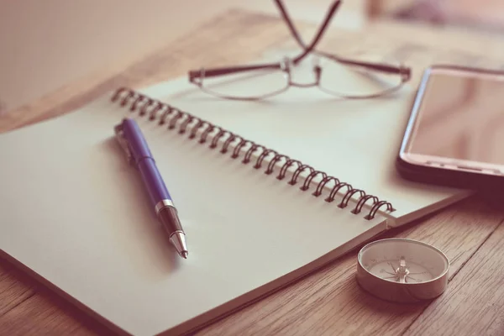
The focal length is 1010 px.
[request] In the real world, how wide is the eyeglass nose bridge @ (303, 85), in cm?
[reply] About 2.2 cm.
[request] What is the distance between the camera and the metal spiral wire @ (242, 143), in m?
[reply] About 0.550 m.
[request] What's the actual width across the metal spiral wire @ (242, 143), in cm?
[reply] About 1.2 cm.
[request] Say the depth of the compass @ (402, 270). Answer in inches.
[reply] About 18.1 in.
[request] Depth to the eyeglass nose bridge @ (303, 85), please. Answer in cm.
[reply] About 64.9 cm.
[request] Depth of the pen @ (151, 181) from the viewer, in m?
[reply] About 0.515 m.
